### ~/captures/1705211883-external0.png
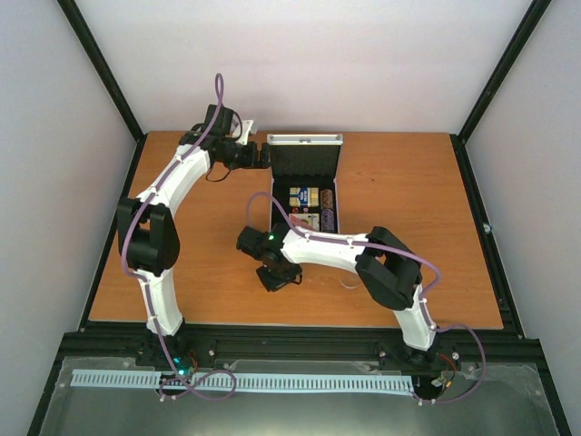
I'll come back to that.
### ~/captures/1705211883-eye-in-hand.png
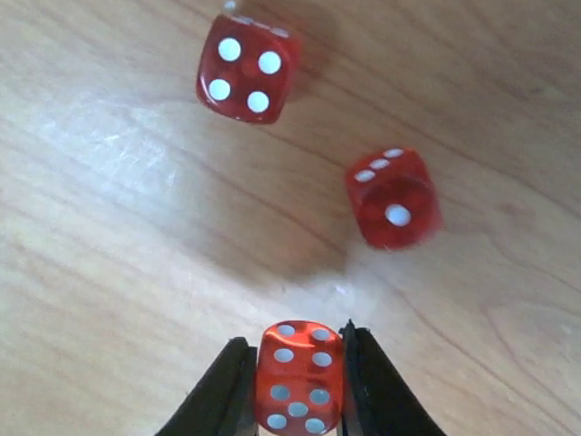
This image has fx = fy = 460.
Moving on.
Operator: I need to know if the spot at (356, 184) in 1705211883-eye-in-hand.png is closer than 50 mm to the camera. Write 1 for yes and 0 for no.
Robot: 0
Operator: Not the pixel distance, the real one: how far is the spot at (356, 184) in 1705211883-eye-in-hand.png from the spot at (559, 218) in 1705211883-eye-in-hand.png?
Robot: Between the spot at (356, 184) in 1705211883-eye-in-hand.png and the spot at (559, 218) in 1705211883-eye-in-hand.png, the distance is 51 mm.
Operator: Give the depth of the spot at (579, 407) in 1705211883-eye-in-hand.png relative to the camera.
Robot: The depth of the spot at (579, 407) in 1705211883-eye-in-hand.png is 128 mm.
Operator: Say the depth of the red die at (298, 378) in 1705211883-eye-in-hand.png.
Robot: Measured from the camera, the red die at (298, 378) in 1705211883-eye-in-hand.png is 84 mm away.
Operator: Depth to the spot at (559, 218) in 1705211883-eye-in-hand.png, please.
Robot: The spot at (559, 218) in 1705211883-eye-in-hand.png is at a depth of 104 mm.
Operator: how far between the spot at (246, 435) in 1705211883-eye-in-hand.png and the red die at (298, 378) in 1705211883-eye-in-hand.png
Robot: The red die at (298, 378) in 1705211883-eye-in-hand.png lies at a distance from the spot at (246, 435) in 1705211883-eye-in-hand.png of about 14 mm.
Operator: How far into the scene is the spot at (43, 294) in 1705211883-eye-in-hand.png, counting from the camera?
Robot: In camera coordinates, the spot at (43, 294) in 1705211883-eye-in-hand.png has a depth of 116 mm.
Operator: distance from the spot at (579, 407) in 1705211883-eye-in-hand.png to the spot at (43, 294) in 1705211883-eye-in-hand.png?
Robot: distance from the spot at (579, 407) in 1705211883-eye-in-hand.png to the spot at (43, 294) in 1705211883-eye-in-hand.png is roughly 146 mm
